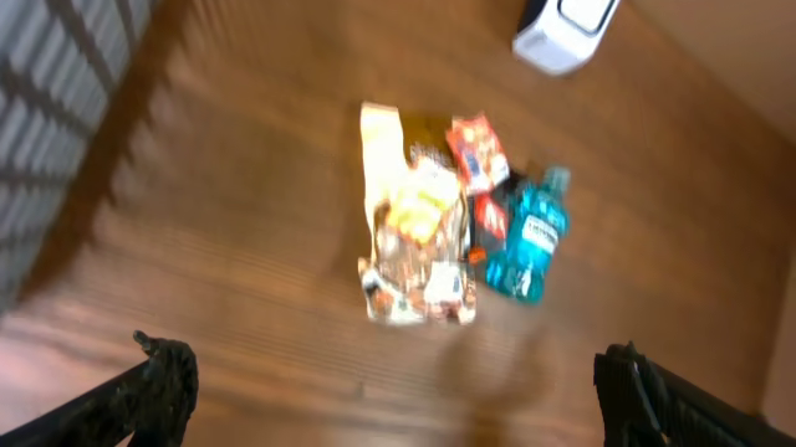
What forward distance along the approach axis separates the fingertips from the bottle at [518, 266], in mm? Still 335 mm.
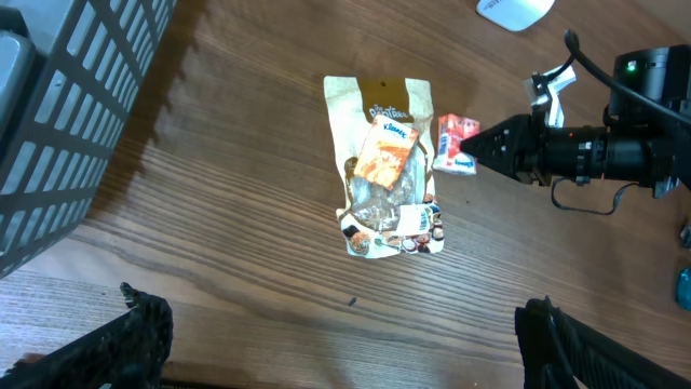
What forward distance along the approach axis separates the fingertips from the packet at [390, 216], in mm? Still 305 mm.
